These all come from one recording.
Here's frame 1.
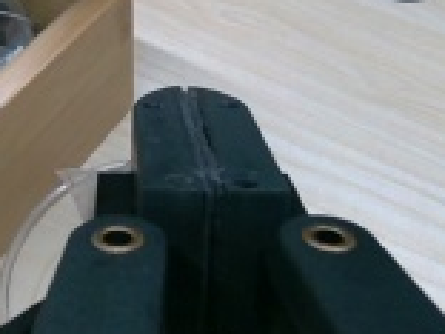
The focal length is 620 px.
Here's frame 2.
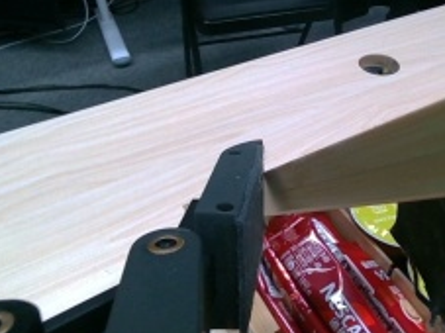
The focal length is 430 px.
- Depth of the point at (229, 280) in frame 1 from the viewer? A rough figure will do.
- 8 cm
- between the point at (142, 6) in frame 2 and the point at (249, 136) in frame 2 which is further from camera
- the point at (142, 6) in frame 2
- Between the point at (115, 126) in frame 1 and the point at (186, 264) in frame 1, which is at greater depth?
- the point at (115, 126) in frame 1
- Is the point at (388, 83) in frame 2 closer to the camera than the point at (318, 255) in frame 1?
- no
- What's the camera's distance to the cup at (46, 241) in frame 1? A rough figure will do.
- 25 cm
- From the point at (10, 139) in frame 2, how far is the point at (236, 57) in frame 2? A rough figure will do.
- 134 cm
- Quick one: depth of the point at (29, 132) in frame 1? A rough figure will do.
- 22 cm
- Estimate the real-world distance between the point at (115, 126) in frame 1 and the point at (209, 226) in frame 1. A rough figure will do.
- 21 cm
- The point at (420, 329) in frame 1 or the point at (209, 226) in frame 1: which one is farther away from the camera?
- the point at (209, 226) in frame 1
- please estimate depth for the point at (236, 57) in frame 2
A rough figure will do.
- 169 cm
